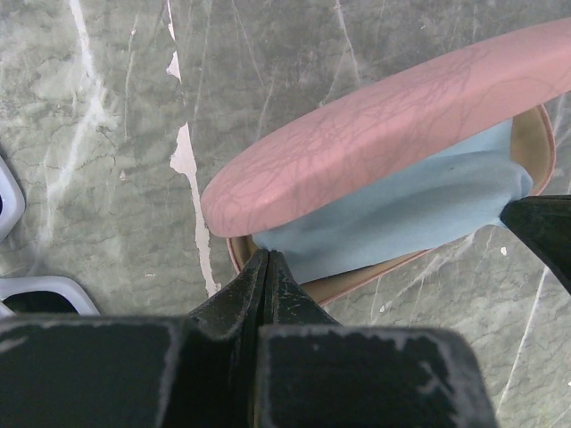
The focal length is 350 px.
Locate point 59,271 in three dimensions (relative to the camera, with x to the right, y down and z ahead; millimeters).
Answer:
(-95, 23, 146)

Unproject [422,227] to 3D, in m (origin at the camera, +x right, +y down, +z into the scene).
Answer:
(0.060, 0.005, 0.152)

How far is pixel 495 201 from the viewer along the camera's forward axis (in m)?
0.151

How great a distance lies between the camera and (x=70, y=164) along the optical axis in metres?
0.142

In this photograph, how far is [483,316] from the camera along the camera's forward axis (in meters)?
0.199

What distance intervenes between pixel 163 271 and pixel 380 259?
0.318 feet

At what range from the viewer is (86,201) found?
0.475 ft

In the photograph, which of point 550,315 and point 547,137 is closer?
point 547,137

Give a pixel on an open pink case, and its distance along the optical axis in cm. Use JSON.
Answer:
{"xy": [384, 134], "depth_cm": 9.0}

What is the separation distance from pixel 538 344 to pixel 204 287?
20.3 centimetres

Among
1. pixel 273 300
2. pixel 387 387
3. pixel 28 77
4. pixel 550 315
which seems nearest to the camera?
pixel 387 387

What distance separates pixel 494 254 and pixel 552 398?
110mm

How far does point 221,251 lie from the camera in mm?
160

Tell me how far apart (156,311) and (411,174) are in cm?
13.2

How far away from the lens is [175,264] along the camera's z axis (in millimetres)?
156

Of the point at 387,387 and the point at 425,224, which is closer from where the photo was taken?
the point at 387,387

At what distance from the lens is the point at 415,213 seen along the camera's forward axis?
0.505ft

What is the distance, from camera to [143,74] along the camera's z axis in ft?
0.470
